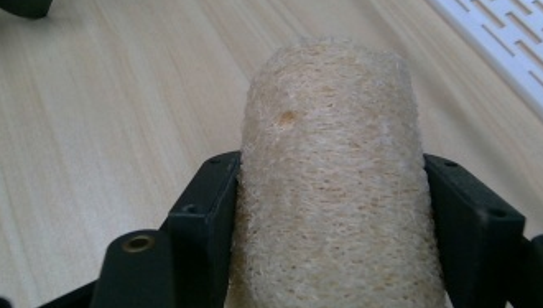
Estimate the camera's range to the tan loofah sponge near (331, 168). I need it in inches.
2.4 in.
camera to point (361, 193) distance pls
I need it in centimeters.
6.0 cm.
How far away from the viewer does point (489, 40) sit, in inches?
6.3 in.
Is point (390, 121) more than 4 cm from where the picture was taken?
Yes.
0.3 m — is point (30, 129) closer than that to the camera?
Yes.
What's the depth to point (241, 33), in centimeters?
17.2 cm.
